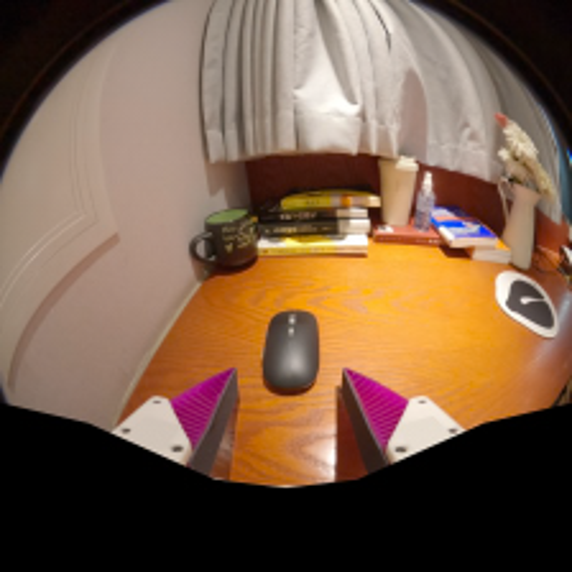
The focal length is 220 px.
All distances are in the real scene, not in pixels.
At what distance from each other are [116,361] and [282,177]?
0.552m

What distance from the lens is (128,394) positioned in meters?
0.199

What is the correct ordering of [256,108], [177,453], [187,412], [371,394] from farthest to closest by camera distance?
1. [256,108]
2. [371,394]
3. [187,412]
4. [177,453]

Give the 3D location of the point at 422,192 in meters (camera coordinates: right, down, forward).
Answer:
(0.290, -0.197, 0.381)

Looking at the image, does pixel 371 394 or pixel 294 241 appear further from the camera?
pixel 294 241

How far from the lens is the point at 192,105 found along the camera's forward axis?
0.900ft

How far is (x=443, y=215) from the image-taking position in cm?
43.7

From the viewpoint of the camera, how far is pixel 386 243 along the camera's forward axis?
437 millimetres

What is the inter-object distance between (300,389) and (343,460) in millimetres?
85

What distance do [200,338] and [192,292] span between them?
0.115 metres

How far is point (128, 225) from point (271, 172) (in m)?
0.430

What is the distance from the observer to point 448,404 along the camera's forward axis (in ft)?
0.509

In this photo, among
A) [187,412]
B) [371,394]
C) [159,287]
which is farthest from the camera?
[159,287]

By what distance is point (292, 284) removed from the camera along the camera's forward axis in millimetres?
353

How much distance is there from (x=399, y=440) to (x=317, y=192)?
497mm

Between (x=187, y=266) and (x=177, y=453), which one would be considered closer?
(x=177, y=453)

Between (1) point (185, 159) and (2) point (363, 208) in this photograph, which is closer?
(1) point (185, 159)

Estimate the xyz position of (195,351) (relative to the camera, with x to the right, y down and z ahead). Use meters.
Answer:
(-0.116, 0.084, 0.260)

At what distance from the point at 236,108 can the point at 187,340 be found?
1.426 feet

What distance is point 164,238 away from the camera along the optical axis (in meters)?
0.287

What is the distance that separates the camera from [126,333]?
21.5cm

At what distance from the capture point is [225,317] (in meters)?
0.306

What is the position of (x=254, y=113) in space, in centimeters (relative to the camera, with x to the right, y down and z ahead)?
(-6.1, -32.0, 32.0)
